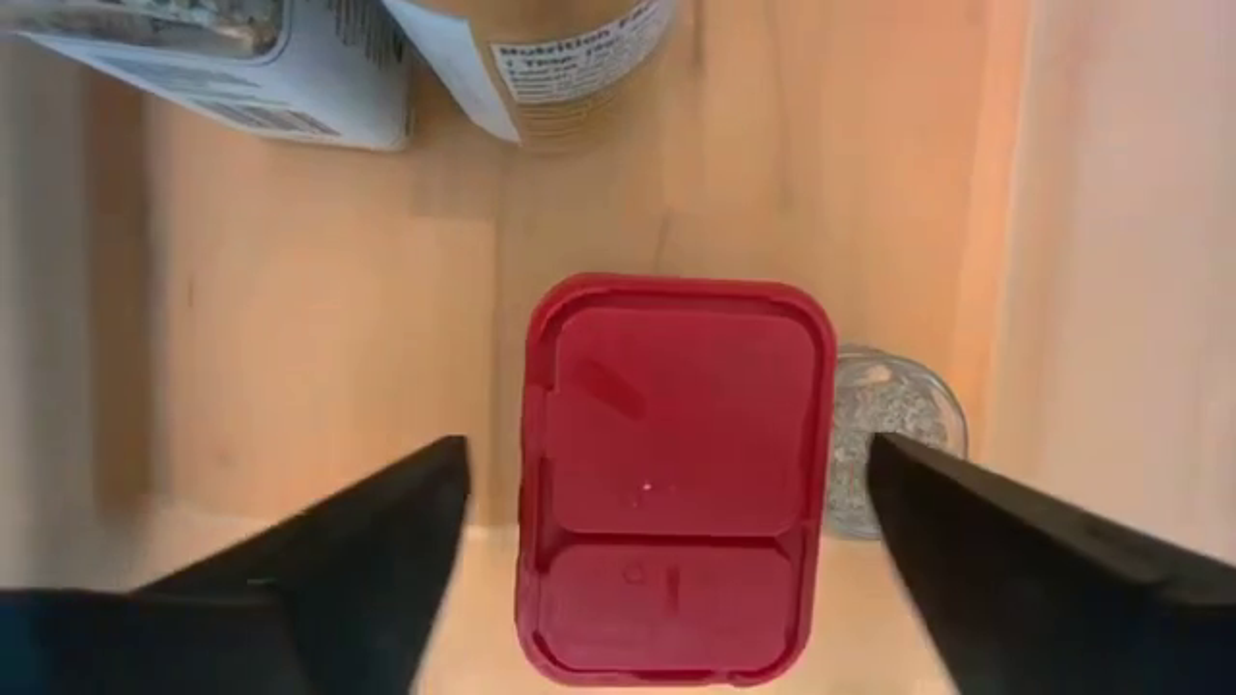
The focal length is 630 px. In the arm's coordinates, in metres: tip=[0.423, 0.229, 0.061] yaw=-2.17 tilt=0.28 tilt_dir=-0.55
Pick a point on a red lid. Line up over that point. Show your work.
Red lid: pixel (680, 375)
Spot straight below the gripper: (679, 462)
Error right in the image ≈ -0.001 m
Error up in the image ≈ 0.017 m
Image right, in the arm's axes = (cos(yaw), sin(yaw)) = (cos(-2.17), sin(-2.17)) = (-0.564, -0.826)
Image up, in the arm's axes = (-sin(yaw), cos(yaw)) = (0.826, -0.564)
Move = error right * image right + error up * image up = -0.001 * (-0.564, -0.826) + 0.017 * (0.826, -0.564) = (0.015, -0.009) m
Goal = tip + move = (0.423, 0.229) + (0.015, -0.009) = (0.438, 0.220) m
Distance to move = sqrt(0.015^2 + (-0.009)^2) = 0.017 m
Lined up to begin with (within 0.02 m)? 0.017 < 0.02, so yes
